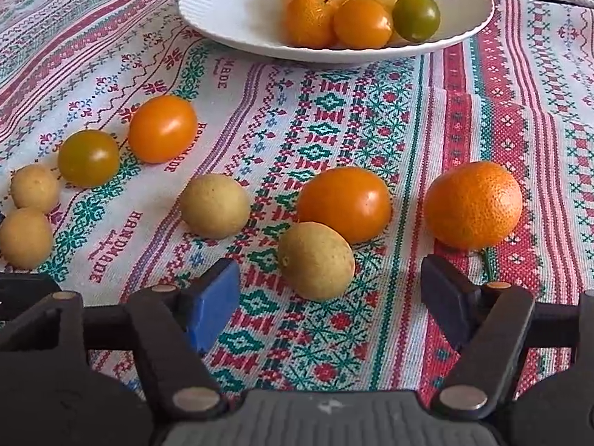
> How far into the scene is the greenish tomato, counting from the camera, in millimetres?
approx. 193 mm
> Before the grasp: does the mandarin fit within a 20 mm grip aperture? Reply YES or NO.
NO
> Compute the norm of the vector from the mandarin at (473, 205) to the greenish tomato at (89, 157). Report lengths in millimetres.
approx. 169 mm
